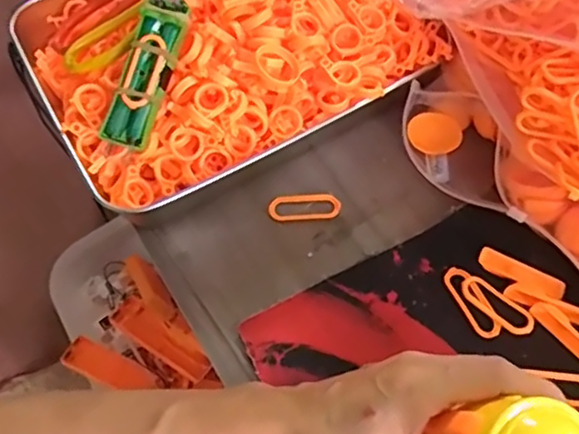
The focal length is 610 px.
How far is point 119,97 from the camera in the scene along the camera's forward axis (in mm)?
422

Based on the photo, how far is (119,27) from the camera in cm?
47.0

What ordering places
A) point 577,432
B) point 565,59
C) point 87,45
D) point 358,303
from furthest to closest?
point 87,45, point 358,303, point 565,59, point 577,432

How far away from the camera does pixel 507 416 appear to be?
10.13 inches

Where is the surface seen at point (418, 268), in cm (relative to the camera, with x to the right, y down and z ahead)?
(9.4, 3.8, 44.1)

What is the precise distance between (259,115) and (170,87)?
0.218ft

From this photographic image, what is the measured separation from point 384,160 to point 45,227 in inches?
23.87

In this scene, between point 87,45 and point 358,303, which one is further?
point 87,45

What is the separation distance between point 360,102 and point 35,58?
26.6 cm

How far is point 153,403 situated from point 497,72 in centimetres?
32.4

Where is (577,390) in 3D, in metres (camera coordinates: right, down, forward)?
(0.188, 0.113, 0.394)

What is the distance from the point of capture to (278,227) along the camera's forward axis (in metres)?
0.463

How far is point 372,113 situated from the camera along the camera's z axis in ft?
1.644

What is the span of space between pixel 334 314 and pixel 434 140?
16.7 centimetres

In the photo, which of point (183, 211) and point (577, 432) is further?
point (183, 211)

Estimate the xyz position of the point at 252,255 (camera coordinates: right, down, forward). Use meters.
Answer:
(-0.027, 0.029, 0.453)

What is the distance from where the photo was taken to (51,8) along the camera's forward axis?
0.521 m

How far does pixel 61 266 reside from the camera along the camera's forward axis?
0.696 metres

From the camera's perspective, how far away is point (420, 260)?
0.444 metres

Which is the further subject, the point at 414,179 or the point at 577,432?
the point at 414,179

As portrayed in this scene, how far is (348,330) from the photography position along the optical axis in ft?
1.386

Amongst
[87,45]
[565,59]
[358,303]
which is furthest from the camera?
[87,45]

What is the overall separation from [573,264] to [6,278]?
799 mm
